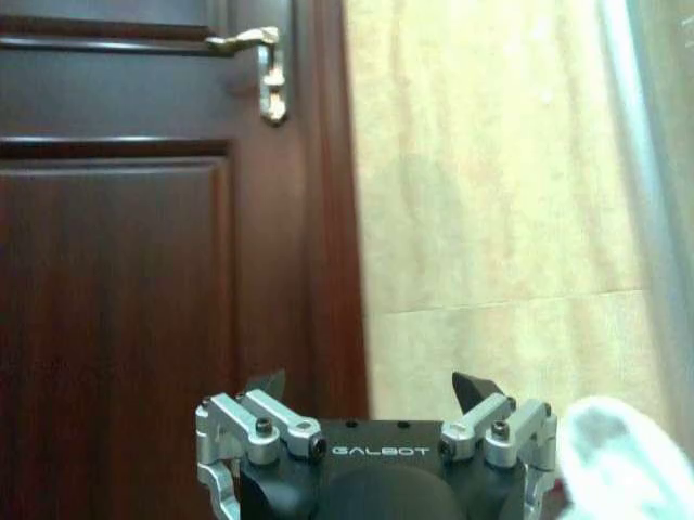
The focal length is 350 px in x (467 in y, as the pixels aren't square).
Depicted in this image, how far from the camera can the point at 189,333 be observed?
1.946ft

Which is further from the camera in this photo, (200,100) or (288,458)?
(200,100)

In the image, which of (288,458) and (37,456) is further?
(37,456)

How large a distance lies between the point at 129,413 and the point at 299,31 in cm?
59.1

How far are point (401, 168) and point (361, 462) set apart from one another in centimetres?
50.9

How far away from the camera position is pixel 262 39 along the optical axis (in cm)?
67.2

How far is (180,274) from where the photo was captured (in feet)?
1.992

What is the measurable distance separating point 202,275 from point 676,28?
3.148ft

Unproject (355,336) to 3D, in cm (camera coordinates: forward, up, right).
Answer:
(51.3, -7.7, 0.5)

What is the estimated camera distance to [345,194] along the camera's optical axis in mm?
550

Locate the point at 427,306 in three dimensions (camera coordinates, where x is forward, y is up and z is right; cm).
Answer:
(55.7, -4.8, 11.9)

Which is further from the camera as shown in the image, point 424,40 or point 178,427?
point 424,40

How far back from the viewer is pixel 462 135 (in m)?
0.623

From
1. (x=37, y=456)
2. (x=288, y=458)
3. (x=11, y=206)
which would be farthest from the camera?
(x=11, y=206)

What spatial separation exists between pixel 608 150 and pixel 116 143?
0.901 metres

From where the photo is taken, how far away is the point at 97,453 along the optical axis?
0.545m

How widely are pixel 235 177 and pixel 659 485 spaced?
692 mm

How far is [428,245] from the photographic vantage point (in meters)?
0.575

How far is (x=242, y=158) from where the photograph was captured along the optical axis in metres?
0.654

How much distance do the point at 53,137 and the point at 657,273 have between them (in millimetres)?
1062

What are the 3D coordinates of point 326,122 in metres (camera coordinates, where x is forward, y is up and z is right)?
(0.577, 0.175, -0.041)

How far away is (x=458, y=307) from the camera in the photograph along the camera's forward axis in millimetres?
564

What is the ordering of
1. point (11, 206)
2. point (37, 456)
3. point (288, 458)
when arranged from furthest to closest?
point (11, 206) → point (37, 456) → point (288, 458)
